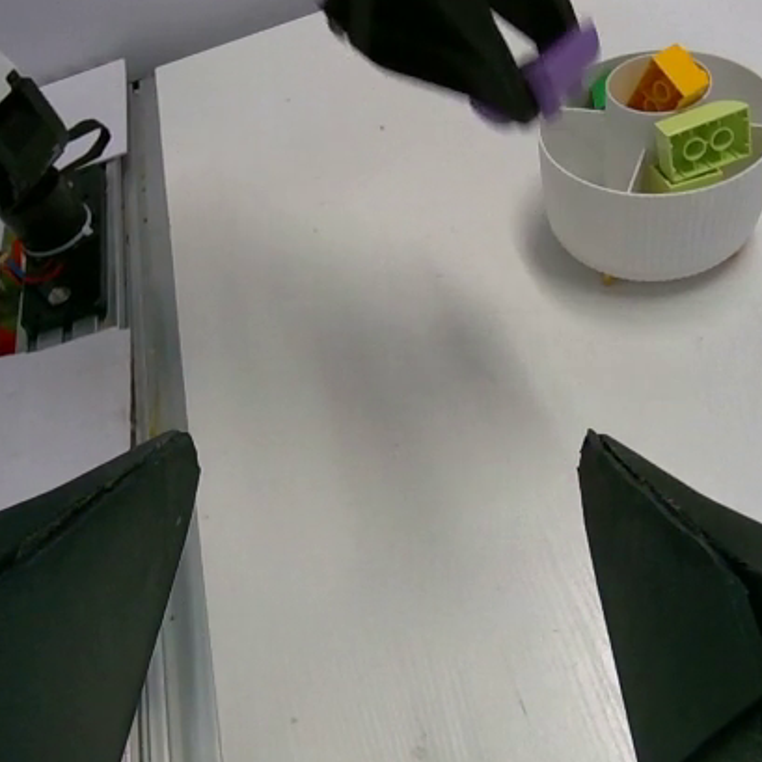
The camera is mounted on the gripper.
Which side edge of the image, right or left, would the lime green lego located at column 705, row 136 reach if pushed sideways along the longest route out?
left

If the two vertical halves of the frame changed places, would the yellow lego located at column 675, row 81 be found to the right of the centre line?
no

